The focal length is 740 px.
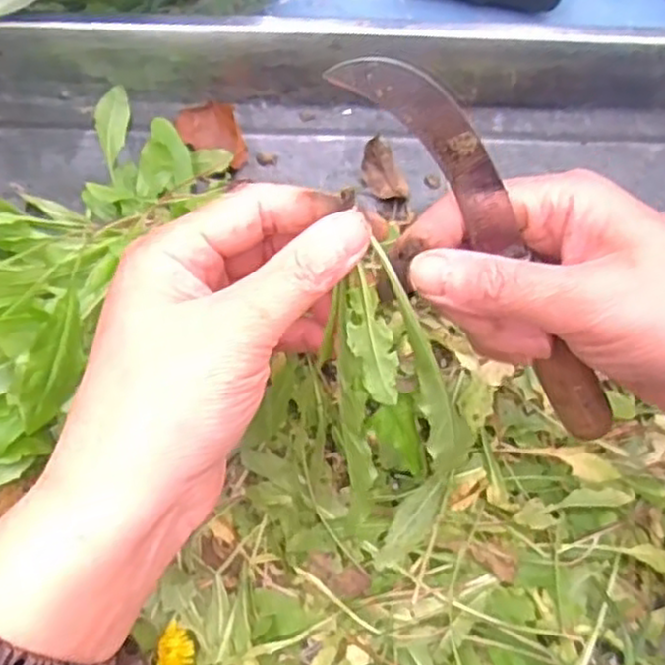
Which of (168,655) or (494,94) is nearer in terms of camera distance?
(168,655)

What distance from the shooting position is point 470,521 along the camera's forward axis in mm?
321

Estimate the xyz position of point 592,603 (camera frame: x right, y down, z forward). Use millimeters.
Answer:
(107, 112, 313)

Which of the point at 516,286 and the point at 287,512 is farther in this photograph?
the point at 287,512

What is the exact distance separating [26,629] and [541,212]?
202mm

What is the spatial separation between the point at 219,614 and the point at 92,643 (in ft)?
0.329

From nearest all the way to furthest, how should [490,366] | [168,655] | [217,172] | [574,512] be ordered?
1. [490,366]
2. [168,655]
3. [574,512]
4. [217,172]

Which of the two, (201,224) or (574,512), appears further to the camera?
(574,512)

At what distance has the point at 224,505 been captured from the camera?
1.089 feet

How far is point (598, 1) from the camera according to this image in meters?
0.502

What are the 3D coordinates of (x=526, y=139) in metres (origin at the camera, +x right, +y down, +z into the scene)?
(0.114, -0.114, 0.431)

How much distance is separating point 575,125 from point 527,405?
187 mm

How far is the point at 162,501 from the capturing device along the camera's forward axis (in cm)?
21.1

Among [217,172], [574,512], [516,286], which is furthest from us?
[217,172]

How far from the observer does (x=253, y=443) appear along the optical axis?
1.106 feet

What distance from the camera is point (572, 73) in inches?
16.63

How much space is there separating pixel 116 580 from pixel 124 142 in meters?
0.275

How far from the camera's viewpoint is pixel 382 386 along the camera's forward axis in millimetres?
258

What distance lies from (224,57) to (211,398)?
0.259 m

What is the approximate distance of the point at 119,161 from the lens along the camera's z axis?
413mm

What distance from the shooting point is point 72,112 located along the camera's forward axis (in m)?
0.420

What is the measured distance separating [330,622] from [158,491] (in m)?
0.137

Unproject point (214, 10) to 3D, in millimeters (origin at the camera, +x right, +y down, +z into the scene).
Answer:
(-74, -203, 454)
